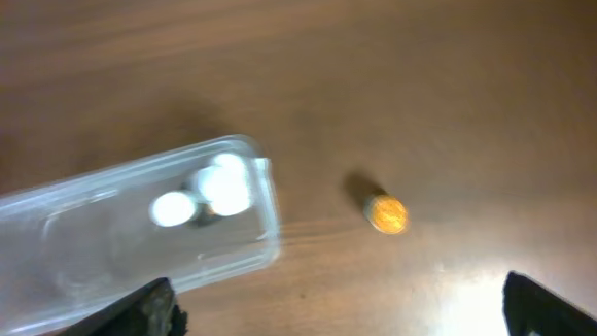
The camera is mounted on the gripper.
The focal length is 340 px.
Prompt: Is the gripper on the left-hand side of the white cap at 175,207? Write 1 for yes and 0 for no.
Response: 0

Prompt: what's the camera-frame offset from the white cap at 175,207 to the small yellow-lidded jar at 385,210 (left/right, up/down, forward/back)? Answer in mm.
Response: 202 mm right, 10 mm down, 66 mm forward

